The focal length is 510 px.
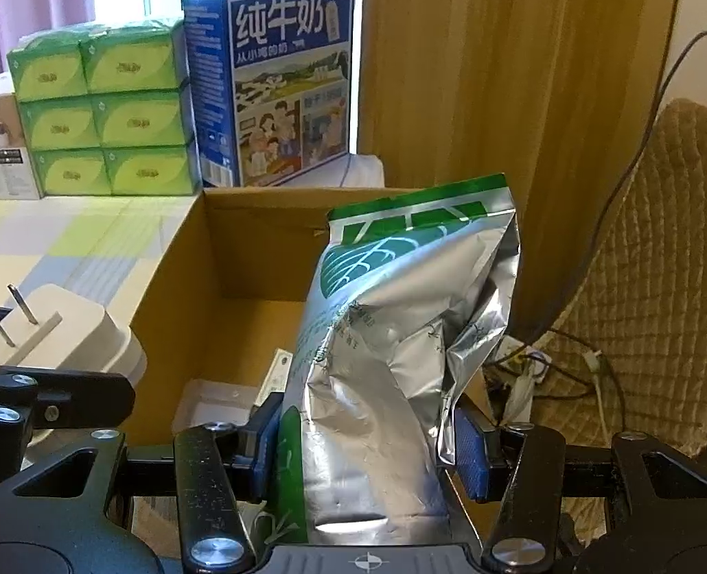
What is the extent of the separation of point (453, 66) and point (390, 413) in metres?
0.706

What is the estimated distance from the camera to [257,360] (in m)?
0.464

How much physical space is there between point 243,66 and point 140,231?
0.246 metres

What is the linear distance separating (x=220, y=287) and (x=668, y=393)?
22.80 inches

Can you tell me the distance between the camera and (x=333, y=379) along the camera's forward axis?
0.375ft

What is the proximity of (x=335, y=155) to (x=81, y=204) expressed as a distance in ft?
1.302

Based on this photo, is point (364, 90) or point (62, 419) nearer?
point (62, 419)

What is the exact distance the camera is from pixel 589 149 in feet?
2.594

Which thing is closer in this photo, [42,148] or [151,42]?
[151,42]

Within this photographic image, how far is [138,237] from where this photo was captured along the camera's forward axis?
616mm

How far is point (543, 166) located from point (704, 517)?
2.754ft

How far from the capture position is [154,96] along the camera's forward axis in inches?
23.39

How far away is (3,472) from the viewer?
96 mm

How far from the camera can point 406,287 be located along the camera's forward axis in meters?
0.133

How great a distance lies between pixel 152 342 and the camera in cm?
33.8

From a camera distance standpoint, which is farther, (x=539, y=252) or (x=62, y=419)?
(x=539, y=252)

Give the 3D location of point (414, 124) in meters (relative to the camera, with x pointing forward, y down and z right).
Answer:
(0.769, -0.252, 0.093)

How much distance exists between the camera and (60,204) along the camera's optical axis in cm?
68.3

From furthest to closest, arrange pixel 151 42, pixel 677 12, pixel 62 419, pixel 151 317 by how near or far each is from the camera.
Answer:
pixel 677 12 > pixel 151 42 > pixel 151 317 > pixel 62 419

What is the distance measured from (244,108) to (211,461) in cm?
59.2

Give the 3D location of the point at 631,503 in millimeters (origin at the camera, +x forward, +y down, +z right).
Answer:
(63, 32, 40)

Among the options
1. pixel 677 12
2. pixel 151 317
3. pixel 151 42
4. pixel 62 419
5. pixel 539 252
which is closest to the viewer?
pixel 62 419

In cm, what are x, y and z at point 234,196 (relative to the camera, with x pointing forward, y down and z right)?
(44.7, -8.0, -10.6)
